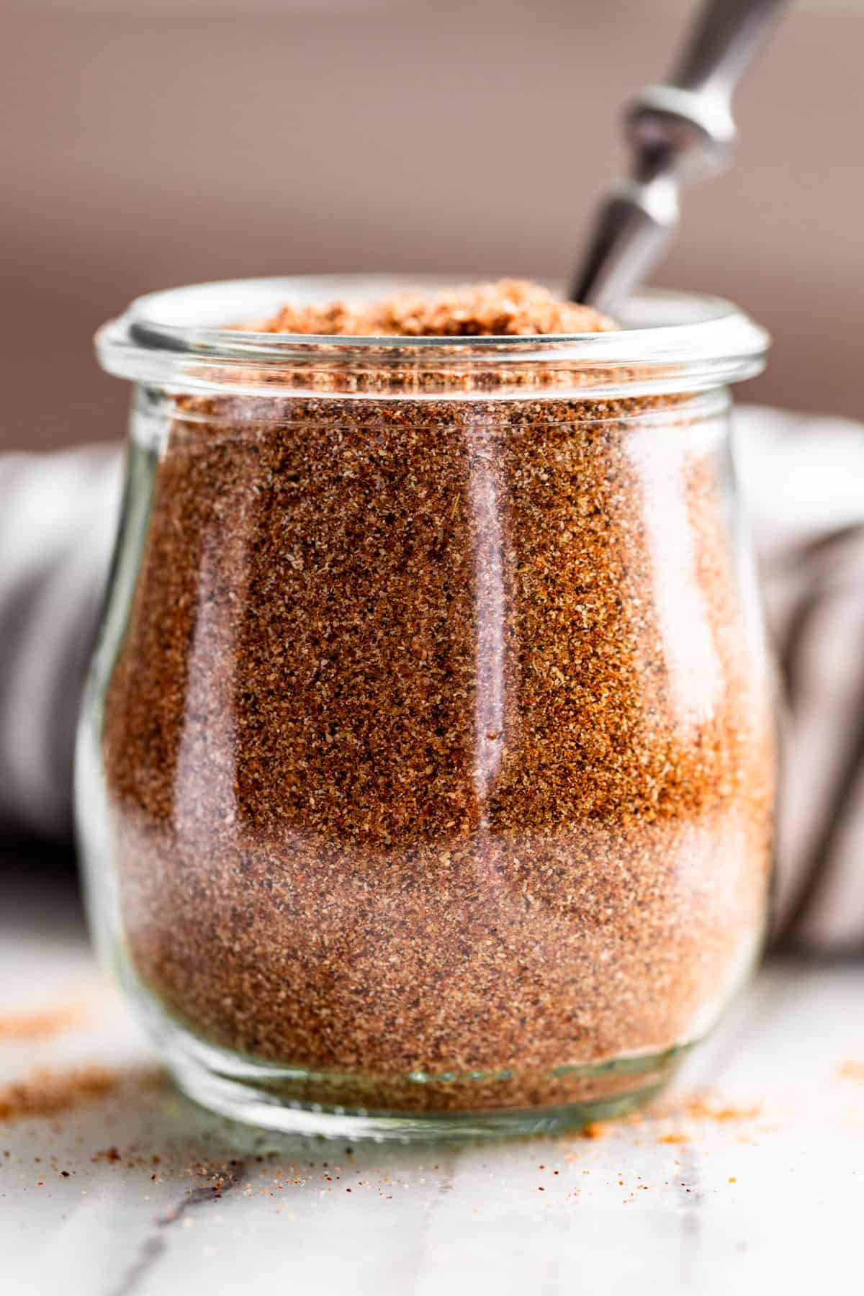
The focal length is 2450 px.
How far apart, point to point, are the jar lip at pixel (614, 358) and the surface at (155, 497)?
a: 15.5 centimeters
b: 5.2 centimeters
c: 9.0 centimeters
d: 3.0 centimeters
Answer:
b
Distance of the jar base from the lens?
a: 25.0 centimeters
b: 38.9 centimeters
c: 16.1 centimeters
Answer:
a
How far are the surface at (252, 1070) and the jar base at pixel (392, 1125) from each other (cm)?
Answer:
1.5 centimeters
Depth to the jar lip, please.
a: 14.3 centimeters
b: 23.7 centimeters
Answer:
b
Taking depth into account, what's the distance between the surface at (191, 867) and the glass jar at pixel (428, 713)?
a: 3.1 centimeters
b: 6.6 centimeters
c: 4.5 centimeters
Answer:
a
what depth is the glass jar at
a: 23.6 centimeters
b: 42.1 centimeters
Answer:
a
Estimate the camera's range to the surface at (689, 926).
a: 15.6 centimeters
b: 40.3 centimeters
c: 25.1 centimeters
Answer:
c
